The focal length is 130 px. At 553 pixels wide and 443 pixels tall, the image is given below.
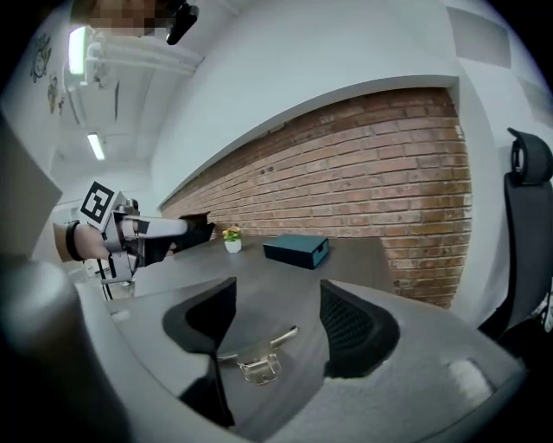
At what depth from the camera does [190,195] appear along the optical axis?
157.9cm

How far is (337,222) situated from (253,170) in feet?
2.069

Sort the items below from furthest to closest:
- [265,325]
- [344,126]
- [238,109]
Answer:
[238,109] > [344,126] > [265,325]

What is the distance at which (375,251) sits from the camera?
1.411 ft

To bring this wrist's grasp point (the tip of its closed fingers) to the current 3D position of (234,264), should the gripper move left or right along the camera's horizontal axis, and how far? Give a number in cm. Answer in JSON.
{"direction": "left", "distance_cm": 18.0}

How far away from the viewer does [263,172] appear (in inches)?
32.42

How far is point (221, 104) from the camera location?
2.420 ft

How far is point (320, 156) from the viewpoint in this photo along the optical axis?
1.988 feet

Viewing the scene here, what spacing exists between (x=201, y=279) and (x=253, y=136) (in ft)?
2.656

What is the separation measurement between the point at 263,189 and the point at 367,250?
68.5 centimetres

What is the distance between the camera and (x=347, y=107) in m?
0.468

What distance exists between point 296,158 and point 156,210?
14.264 feet

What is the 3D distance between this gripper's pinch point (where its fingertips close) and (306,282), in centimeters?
30.4

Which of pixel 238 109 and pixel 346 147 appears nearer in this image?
pixel 346 147

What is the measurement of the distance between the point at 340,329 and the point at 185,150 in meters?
1.756

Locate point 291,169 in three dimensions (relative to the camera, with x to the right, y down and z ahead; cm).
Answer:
(8.5, -27.8, 71.1)

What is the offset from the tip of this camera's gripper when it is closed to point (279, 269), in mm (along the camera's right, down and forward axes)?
(18, 134, 354)

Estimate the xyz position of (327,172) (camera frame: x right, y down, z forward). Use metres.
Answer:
(0.255, -0.227, 0.607)

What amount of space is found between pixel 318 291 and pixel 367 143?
0.628m

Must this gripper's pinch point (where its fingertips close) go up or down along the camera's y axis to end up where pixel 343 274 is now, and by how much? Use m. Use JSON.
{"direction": "down", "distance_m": 0.117}

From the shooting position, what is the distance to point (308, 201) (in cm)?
69.6

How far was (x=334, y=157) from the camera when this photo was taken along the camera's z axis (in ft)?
1.871

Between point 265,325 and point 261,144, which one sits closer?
point 265,325

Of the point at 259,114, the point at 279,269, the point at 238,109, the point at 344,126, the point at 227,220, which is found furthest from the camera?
the point at 227,220

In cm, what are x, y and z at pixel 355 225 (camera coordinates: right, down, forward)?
(38.6, 3.4, 58.3)

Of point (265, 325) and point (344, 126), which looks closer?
point (265, 325)

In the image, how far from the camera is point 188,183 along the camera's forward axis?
5.090ft
